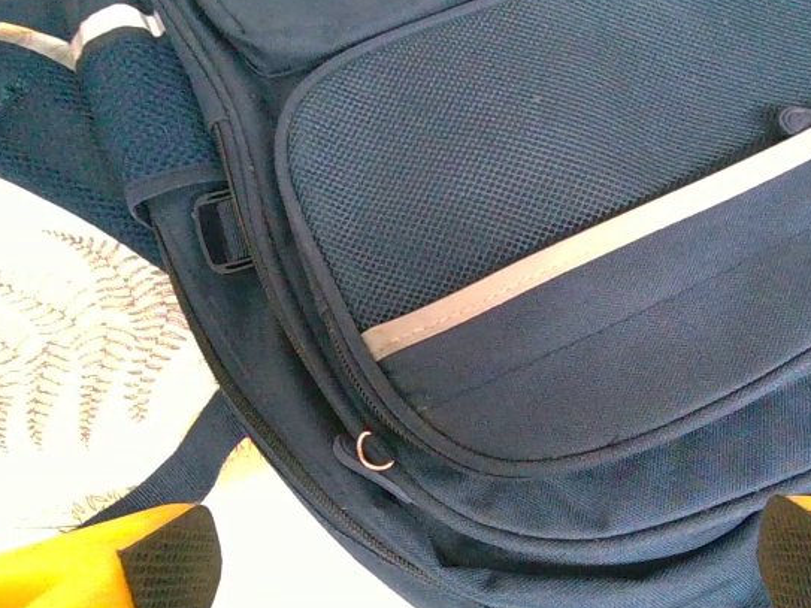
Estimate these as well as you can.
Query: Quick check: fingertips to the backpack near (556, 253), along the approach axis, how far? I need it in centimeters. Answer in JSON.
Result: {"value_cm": 9.2}
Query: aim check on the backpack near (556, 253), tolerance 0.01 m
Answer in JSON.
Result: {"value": false}
